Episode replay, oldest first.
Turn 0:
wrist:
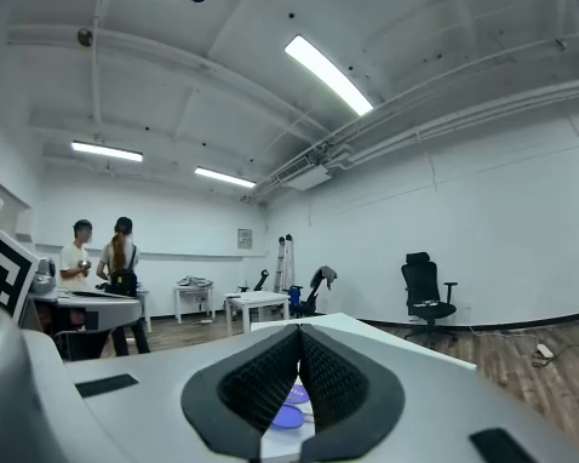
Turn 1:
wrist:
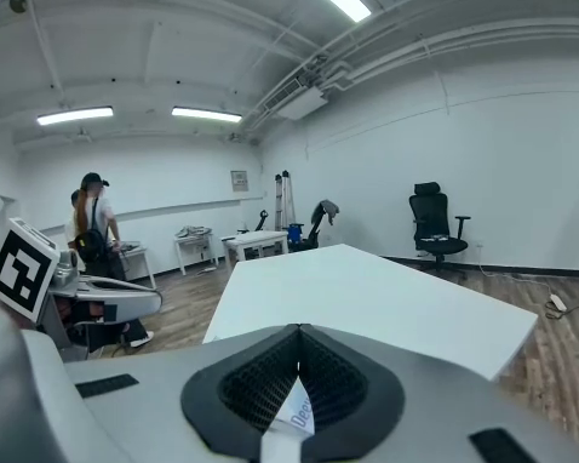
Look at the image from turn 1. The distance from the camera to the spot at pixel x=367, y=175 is 9.0 feet.
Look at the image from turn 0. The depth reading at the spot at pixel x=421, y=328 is 6.9 feet.
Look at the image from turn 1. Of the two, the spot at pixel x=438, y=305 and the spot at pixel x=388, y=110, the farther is the spot at pixel x=388, y=110.
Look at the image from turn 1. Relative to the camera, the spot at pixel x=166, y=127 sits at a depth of 10.4 feet.
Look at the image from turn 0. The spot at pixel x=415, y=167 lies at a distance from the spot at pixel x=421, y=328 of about 8.4 feet.
